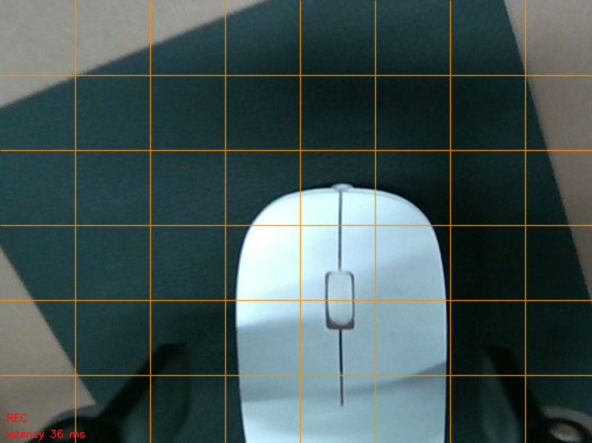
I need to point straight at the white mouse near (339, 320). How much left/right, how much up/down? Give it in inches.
right by 0.1, up by 0.8

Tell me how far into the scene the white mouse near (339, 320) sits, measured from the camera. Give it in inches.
5.7

